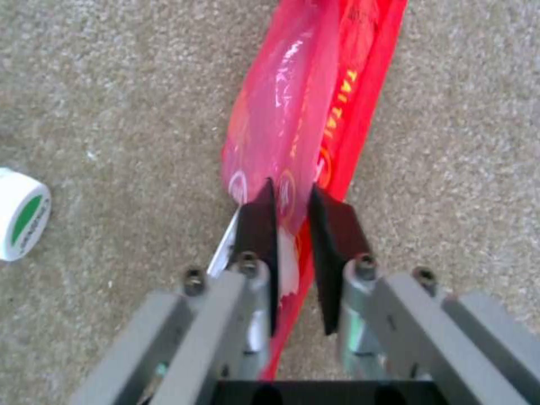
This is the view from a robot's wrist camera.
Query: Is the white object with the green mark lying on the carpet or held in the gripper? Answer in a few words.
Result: Lying on the carpet
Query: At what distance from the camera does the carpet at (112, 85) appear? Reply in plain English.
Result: Approximately 16.1 cm.
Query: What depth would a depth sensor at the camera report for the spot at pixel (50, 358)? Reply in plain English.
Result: I'd say 16.4 cm.
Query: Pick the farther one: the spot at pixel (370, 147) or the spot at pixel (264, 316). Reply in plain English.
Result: The spot at pixel (370, 147), I'd say.
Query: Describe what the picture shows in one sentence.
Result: A gripper with black fingertips reaches over red and pink plastic packaging on a carpet, with a white round object with a green mark off to the left.
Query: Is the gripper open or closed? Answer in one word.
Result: Open
